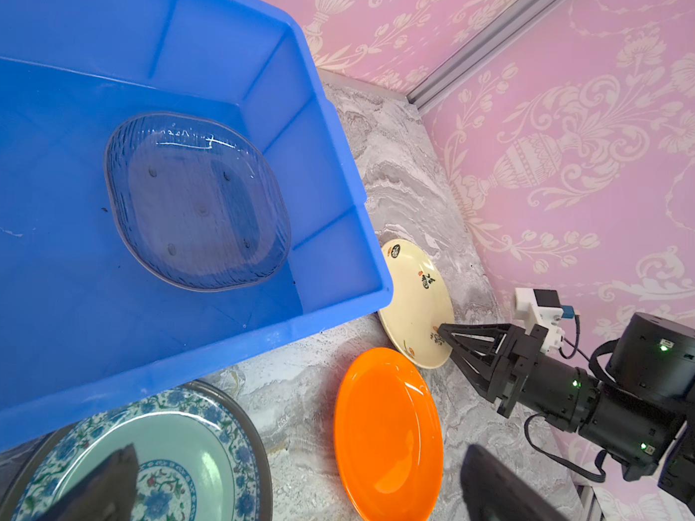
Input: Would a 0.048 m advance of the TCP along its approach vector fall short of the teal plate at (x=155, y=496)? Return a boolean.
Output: true
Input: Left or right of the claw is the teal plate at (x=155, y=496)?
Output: left
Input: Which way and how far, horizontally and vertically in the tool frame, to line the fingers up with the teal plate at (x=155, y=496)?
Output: 0.087 m to the left / 0.118 m down
